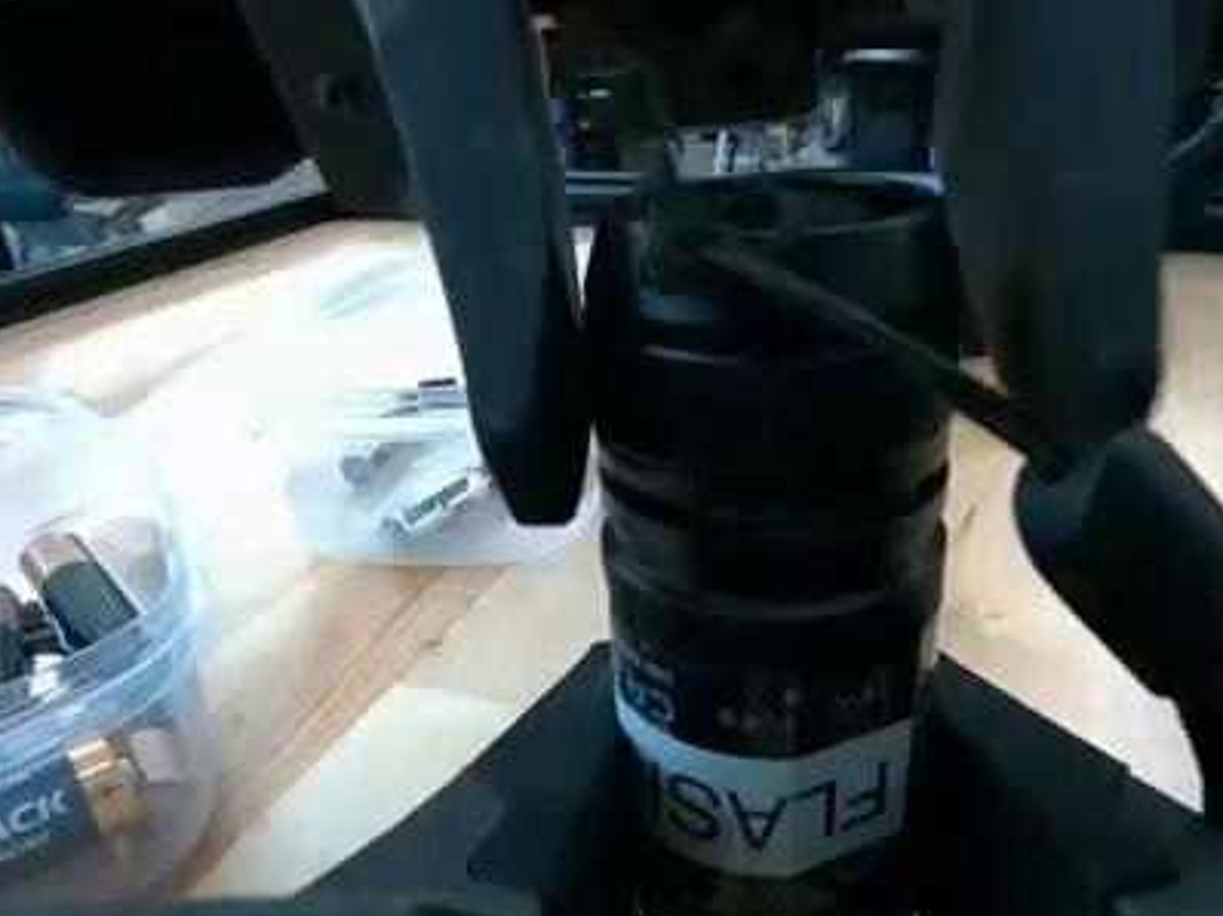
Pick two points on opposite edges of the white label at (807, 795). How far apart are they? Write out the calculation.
True size ≈ 2.2 cm
Opposite edges: (639, 781), (903, 804)
Size in pixels = √((903 - 639)² + (804 - 781)²) = 265 px
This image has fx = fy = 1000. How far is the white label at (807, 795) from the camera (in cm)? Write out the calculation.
Distance = focal length × true size / size in pixels = 1000 × 2.2 / 265 = 8.3 cm
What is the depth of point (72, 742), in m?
0.144
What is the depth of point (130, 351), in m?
0.405
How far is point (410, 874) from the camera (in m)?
0.060
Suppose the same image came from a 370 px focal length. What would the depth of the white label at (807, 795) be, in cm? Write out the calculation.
Distance = focal length × true size / size in pixels = 370 × 2.2 / 265 = 3.1 cm
